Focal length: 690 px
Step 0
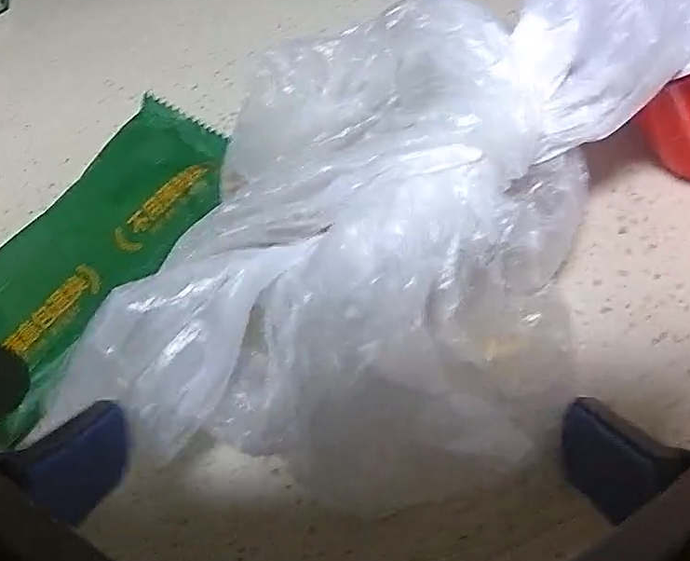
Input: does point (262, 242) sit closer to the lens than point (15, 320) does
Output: Yes
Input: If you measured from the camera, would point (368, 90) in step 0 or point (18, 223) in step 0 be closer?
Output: Point (368, 90) in step 0
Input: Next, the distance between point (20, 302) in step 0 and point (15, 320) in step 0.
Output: Roughly 0.6 centimetres
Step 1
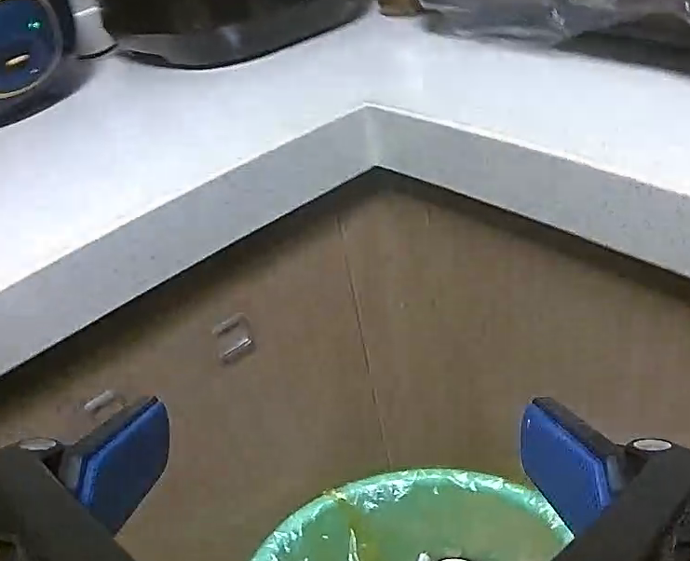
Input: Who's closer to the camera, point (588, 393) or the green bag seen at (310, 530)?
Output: Point (588, 393)
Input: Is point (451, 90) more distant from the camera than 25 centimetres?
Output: Yes
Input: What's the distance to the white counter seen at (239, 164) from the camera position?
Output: Roughly 47.8 centimetres
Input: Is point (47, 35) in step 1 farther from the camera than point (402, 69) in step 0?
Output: Yes
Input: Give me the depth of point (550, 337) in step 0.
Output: Roughly 17.2 centimetres
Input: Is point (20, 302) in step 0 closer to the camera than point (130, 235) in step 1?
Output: Yes
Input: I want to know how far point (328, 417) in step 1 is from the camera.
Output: Roughly 65.1 centimetres
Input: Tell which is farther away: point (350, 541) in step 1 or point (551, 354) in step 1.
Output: Point (350, 541) in step 1
